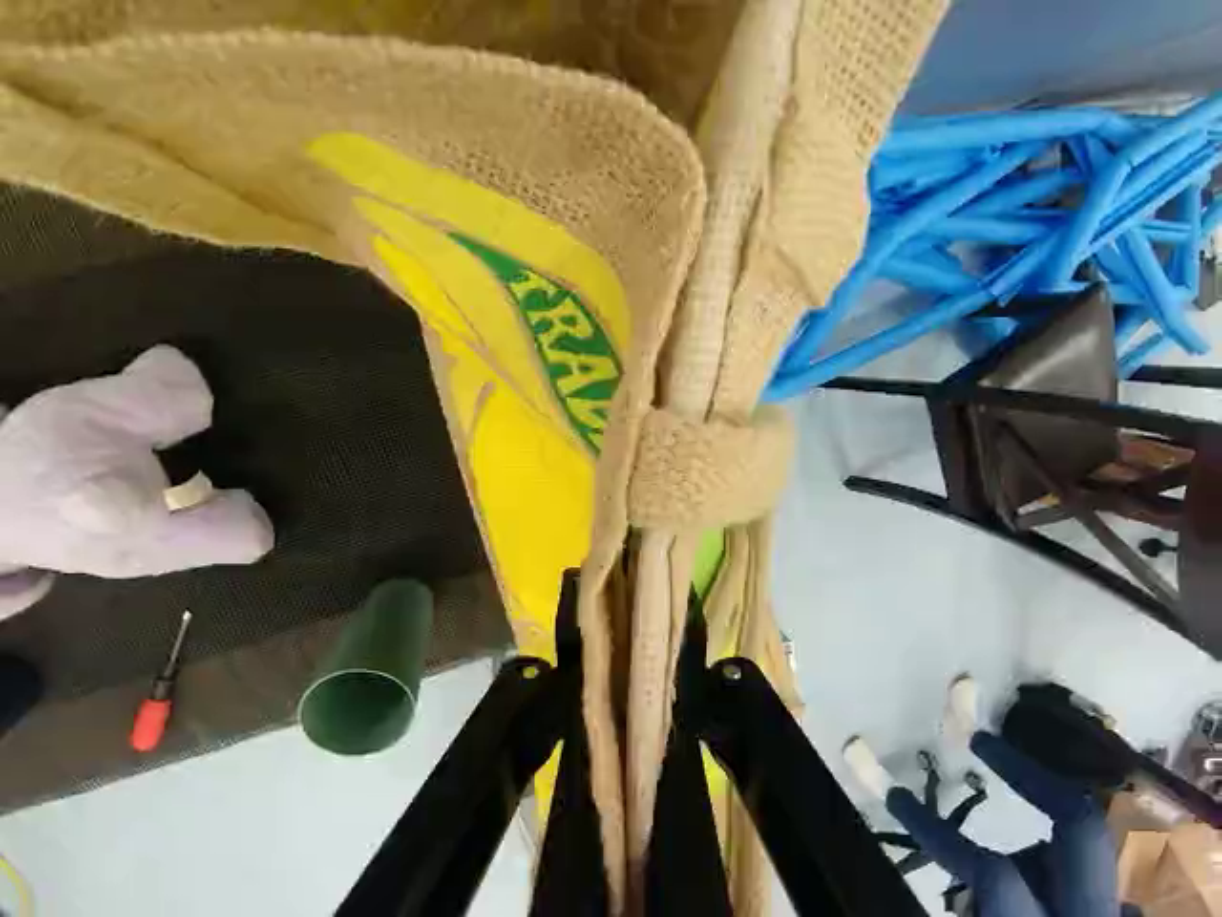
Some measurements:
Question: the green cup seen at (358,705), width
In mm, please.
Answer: Around 86 millimetres across.

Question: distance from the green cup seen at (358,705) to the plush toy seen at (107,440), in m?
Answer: Roughly 0.290 metres.

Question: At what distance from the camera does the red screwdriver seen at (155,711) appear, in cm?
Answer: Depth: 47.4 centimetres.

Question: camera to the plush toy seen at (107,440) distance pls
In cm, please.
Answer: The plush toy seen at (107,440) sits about 33.2 centimetres away.

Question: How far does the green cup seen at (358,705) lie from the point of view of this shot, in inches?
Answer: It's 16.5 inches away.

